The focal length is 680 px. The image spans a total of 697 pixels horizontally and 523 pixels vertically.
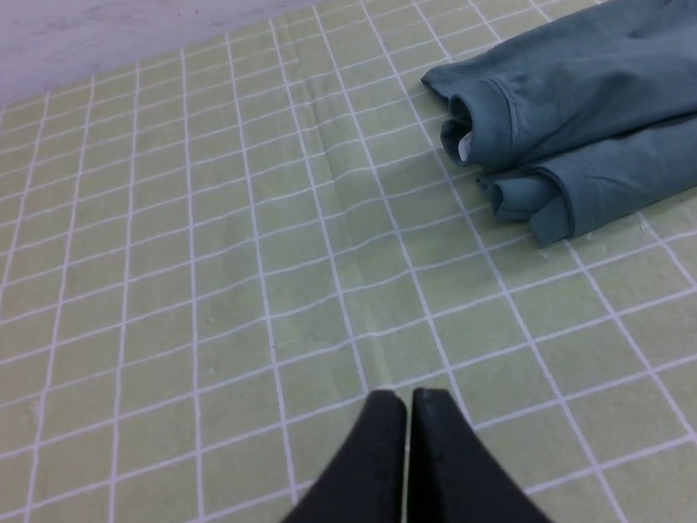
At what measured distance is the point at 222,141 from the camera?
579 mm

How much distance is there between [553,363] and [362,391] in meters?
0.103

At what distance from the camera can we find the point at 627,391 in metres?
0.328

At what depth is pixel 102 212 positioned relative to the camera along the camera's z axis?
54.9 centimetres

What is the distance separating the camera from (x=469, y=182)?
1.529 feet

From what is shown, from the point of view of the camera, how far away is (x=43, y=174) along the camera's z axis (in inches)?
24.09

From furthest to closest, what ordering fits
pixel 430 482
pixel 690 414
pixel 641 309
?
1. pixel 641 309
2. pixel 690 414
3. pixel 430 482

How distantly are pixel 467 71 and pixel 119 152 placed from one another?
0.307m

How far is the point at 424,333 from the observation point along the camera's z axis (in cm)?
38.5

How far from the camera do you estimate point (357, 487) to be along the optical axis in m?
0.083

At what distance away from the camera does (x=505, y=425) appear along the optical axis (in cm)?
33.2

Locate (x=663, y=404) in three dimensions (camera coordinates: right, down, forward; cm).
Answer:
(15.2, 6.9, 31.9)

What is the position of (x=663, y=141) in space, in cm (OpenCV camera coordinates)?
(18.6, -7.1, 39.2)

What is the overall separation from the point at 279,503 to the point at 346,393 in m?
0.067

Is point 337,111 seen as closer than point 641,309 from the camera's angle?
No

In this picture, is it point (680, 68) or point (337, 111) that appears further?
point (337, 111)

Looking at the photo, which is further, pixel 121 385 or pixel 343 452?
pixel 121 385

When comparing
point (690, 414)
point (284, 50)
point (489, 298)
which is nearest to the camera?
point (690, 414)

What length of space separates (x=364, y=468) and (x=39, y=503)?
34.6 cm

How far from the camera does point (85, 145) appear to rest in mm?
630

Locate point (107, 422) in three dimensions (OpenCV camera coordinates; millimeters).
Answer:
(-138, 93, 400)

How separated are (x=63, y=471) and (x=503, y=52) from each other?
431 millimetres

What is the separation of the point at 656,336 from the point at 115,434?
0.989ft
